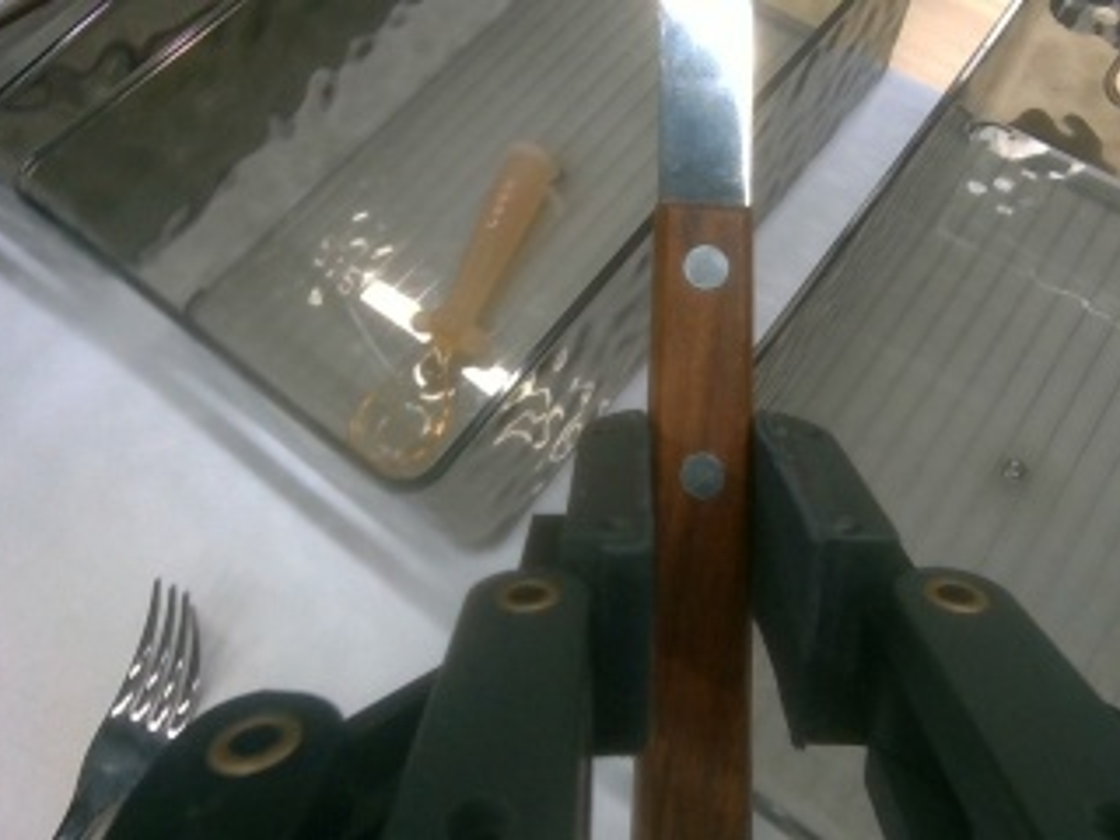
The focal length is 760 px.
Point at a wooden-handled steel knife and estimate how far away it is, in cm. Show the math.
Pixel: (698, 351)
Edge pixels: (652, 419), (750, 420)
Size in pixels = √((750 − 652)² + (420 − 419)²) = 98 px
Physical size ≈ 1.1 cm
Distance from the camera = focal length × physical size / size in pixels = 760 × 1.1 / 98 = 8.5 cm
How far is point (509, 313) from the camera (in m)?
0.268
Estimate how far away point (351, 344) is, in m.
0.267
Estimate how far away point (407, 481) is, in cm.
16.9
